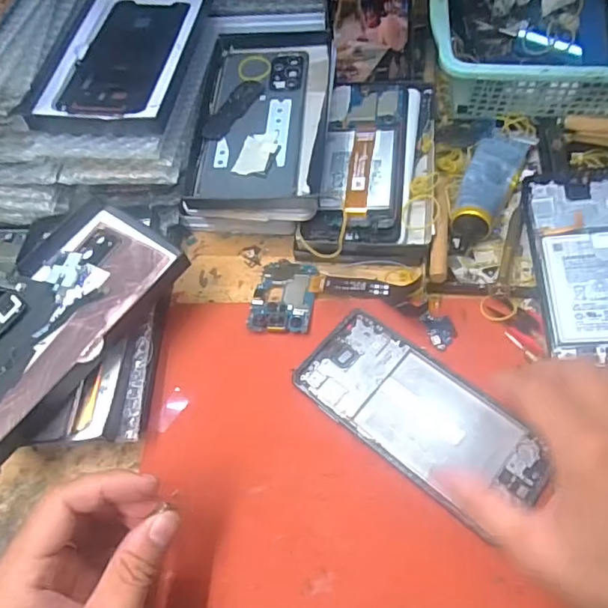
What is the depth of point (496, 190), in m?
0.416
